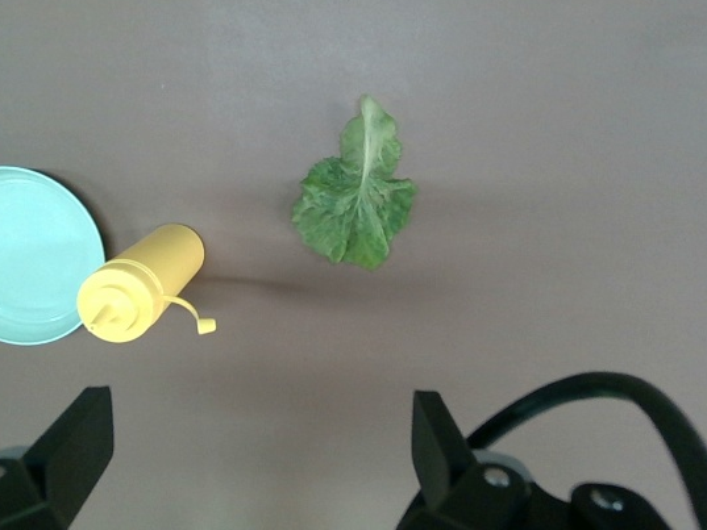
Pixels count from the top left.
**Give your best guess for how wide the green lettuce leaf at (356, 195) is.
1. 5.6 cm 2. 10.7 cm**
2.

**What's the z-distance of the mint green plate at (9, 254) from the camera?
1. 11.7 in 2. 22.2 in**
2.

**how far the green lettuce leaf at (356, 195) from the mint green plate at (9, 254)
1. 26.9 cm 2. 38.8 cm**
2.

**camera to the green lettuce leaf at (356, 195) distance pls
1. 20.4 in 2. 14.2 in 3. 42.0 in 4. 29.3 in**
1.

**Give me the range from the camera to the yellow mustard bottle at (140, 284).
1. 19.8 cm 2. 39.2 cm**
2.

